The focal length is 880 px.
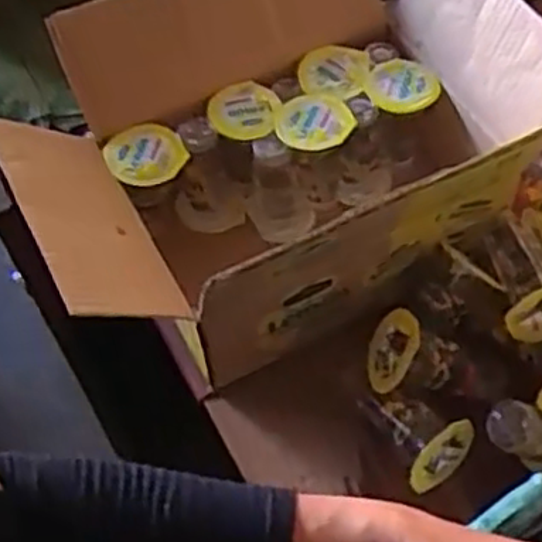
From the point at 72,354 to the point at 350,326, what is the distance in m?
0.383

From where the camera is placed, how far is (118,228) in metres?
0.759

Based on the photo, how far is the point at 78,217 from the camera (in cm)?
72.6

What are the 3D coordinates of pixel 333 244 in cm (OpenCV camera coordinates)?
(5.0, -2.1, 69.6)

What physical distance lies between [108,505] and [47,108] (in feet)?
2.090

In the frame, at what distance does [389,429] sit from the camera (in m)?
0.772

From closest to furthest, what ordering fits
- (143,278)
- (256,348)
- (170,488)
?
(170,488) → (143,278) → (256,348)

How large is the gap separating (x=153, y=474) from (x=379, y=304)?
15.15 inches

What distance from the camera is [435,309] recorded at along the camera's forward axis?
0.799 meters

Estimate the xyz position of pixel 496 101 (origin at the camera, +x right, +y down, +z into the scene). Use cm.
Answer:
(21.2, -16.0, 80.6)

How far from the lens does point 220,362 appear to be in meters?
0.804

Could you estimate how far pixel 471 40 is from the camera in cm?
82.5

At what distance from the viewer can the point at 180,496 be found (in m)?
0.482

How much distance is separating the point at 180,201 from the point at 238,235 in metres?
0.070

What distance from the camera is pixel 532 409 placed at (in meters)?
0.712

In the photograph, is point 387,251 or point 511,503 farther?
point 387,251

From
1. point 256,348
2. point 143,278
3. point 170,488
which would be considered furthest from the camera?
point 256,348

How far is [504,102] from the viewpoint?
0.799m

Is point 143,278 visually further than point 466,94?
No

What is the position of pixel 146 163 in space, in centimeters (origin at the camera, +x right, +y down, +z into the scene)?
(-11.4, -9.9, 81.1)

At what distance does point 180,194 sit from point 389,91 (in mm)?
235

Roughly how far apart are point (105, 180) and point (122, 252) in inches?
3.60

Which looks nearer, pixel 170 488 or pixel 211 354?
pixel 170 488
